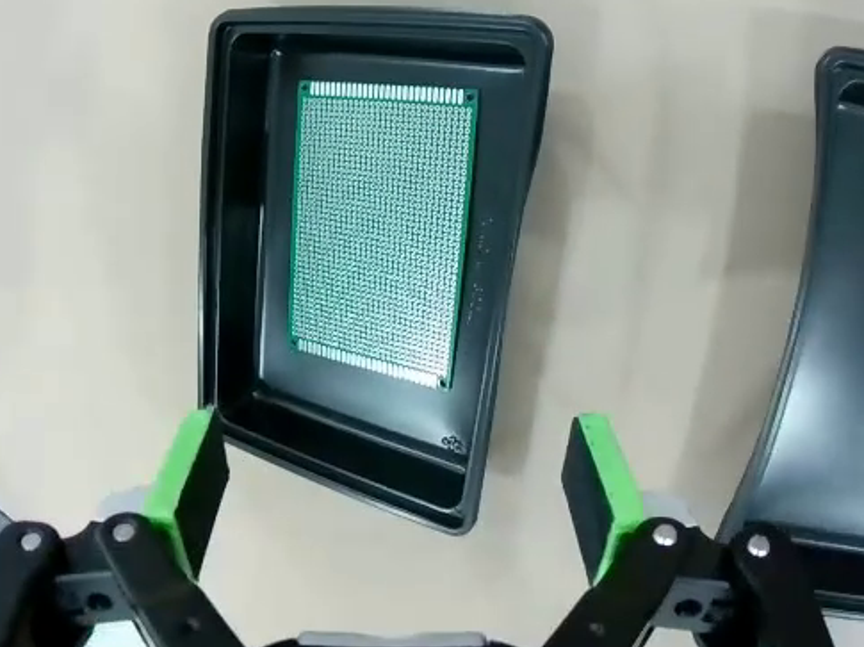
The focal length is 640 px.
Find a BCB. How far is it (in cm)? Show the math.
Location: (380, 234)
Edge pixels: (370, 372), (388, 84)
Size in the image = √((388 − 370)² + (372 − 84)²) = 289 px
True size ≈ 12.2 cm
Depth = focal length × true size / size in the image = 640 × 12.2 / 289 = 27.0 cm
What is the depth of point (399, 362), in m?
0.266
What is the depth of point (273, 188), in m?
0.280
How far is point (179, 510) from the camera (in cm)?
10.4
